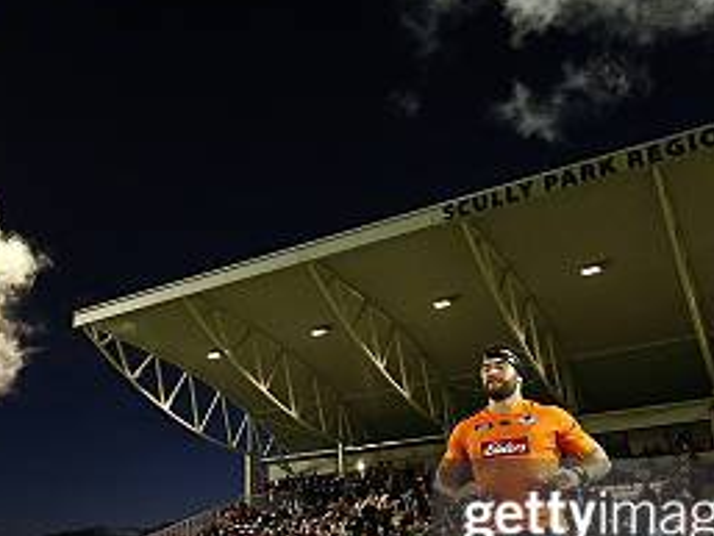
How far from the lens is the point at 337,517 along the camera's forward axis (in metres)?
29.9

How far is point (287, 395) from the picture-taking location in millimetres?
35508

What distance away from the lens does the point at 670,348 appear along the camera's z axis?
99.2 ft

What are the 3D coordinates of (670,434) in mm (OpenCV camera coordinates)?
(11408, 6220, 32026)

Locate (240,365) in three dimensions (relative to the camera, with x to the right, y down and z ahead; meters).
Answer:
(-4.32, 3.60, 30.74)

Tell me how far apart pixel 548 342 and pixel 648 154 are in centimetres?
1027

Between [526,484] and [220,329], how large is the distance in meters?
27.6

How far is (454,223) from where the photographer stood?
985 inches

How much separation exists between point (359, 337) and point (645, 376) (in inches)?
420

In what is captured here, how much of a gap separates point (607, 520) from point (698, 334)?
11.0 m

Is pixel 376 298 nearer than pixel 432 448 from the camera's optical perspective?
Yes

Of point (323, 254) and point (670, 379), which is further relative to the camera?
point (670, 379)

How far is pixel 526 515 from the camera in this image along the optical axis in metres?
4.53

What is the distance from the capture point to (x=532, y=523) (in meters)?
4.51

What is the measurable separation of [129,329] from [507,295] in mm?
14243

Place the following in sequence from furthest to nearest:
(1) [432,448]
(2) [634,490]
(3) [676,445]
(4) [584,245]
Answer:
(1) [432,448], (3) [676,445], (4) [584,245], (2) [634,490]

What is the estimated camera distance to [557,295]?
91.9 ft

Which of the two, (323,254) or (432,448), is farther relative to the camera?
(432,448)

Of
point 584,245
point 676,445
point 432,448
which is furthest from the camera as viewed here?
point 432,448

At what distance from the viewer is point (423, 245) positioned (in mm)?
26198

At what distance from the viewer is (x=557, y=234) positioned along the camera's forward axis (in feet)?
82.4

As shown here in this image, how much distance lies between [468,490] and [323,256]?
866 inches

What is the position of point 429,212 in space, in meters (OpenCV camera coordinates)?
(1.95, -1.49, 24.59)
